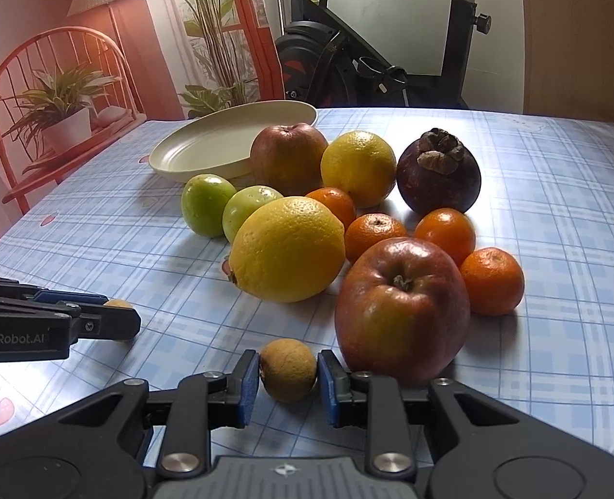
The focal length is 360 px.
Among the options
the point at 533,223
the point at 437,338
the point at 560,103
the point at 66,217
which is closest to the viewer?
the point at 437,338

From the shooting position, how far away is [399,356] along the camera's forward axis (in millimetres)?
122

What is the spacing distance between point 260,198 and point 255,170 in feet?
0.235

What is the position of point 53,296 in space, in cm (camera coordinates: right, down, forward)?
(-14.7, 2.6, 17.2)

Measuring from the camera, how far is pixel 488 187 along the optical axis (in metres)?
0.264

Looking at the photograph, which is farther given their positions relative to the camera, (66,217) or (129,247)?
(66,217)

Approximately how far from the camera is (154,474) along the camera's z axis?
50 mm

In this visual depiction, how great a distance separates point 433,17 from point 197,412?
1.357 metres

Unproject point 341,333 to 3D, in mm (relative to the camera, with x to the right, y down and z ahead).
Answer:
(14, 32, 137)

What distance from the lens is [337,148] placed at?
240mm

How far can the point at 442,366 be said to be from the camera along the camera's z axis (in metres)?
0.129

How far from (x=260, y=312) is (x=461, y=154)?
6.14 inches

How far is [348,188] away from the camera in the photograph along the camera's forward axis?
0.240m

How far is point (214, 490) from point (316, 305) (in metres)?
0.158

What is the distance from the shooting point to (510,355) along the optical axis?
15.2cm

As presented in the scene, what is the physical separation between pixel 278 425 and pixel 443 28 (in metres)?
1.312

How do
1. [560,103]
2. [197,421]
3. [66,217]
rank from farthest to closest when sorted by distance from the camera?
[560,103], [66,217], [197,421]

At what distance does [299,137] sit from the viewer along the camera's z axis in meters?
0.266

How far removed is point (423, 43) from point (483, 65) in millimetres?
237

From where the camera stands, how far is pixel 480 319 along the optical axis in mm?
173

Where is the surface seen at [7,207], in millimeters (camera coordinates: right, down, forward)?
(-783, -124, 704)

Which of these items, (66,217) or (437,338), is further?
(66,217)

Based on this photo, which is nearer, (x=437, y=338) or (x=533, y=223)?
(x=437, y=338)
